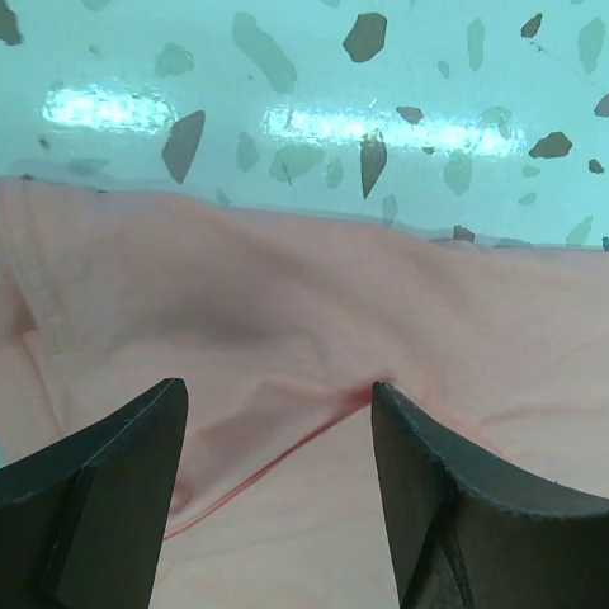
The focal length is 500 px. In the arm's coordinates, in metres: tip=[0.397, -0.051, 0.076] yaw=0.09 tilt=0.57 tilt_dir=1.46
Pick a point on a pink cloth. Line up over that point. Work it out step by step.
Pink cloth: pixel (557, 355)
Going straight down, the gripper lands at: (264, 322)
Offset right in the image ≈ 0.142 m
Offset up in the image ≈ -0.022 m
Image right, in the arm's axes = (cos(yaw), sin(yaw)) = (cos(0.09), sin(0.09)) = (0.996, 0.090)
Image up, in the arm's axes = (-sin(yaw), cos(yaw)) = (-0.090, 0.996)
Move = offset right * image right + offset up * image up = 0.142 * (0.996, 0.090) + (-0.022) * (-0.090, 0.996) = (0.143, -0.009) m
Target = tip + move = (0.397, -0.051) + (0.143, -0.009) = (0.540, -0.060) m
Length of the move = sqrt(0.143^2 + (-0.009)^2) = 0.143 m
Lined up already (within 0.02 m)? 0.143 >= 0.02, so no
